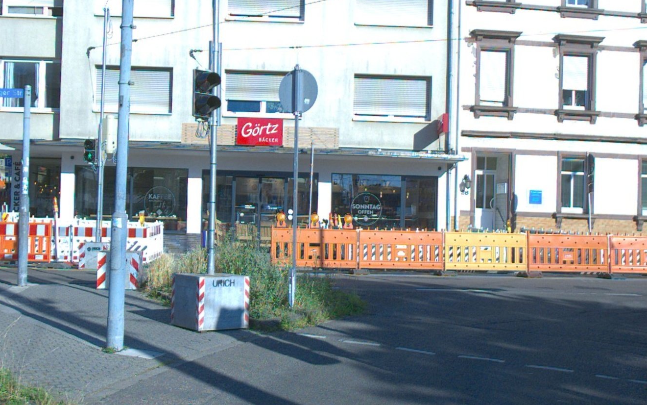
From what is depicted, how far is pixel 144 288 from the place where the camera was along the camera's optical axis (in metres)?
13.6

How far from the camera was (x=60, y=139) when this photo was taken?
85.0ft

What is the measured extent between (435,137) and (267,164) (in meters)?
5.50

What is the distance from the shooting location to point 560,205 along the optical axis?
87.8ft

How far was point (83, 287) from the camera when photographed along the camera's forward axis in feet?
44.4

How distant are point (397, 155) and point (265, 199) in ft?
23.7

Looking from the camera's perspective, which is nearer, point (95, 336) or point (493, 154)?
point (95, 336)

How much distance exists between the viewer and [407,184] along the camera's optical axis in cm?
3040

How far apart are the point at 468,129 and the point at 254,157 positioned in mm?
7079

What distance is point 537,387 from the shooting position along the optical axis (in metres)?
7.15

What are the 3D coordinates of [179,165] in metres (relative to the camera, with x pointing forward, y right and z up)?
(25.55, -4.67, 1.13)

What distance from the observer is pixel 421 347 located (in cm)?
882

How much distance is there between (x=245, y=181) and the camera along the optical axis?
1189 inches

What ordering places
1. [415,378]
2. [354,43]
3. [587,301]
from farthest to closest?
[354,43] → [587,301] → [415,378]

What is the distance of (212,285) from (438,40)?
60.3 ft

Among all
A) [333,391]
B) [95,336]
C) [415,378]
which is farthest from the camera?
[95,336]

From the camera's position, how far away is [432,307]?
491 inches

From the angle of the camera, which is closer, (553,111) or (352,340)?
(352,340)

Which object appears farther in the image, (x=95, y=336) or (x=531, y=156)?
(x=531, y=156)

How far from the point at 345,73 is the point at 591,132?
8.48 metres

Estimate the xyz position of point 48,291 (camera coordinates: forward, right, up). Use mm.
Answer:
(12922, -4548, -1396)

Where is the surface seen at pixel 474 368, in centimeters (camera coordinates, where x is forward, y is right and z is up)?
(779, 148, -155)

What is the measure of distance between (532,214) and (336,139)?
23.8 feet
